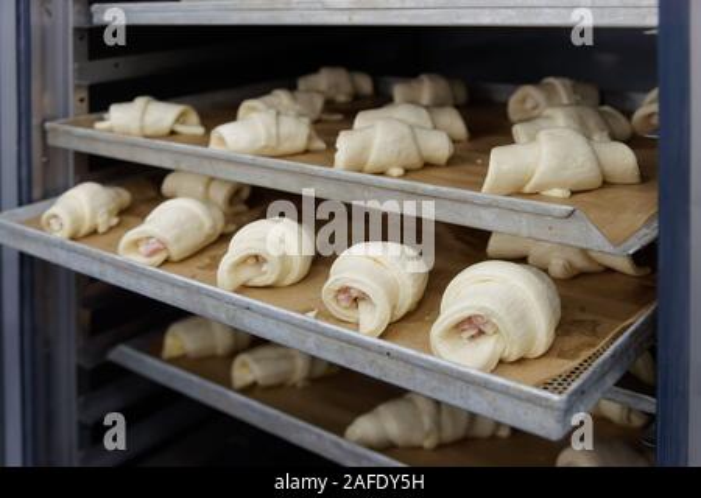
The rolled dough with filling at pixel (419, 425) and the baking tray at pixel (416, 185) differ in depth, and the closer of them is the baking tray.
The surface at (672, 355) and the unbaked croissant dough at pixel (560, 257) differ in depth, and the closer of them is the surface at (672, 355).
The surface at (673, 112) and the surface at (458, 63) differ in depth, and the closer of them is the surface at (673, 112).
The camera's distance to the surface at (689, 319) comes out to 85.4 centimetres.
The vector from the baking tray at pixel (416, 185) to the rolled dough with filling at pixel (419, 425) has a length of 29.8 centimetres.
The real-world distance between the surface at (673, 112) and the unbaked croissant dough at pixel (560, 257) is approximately 21.5 centimetres.
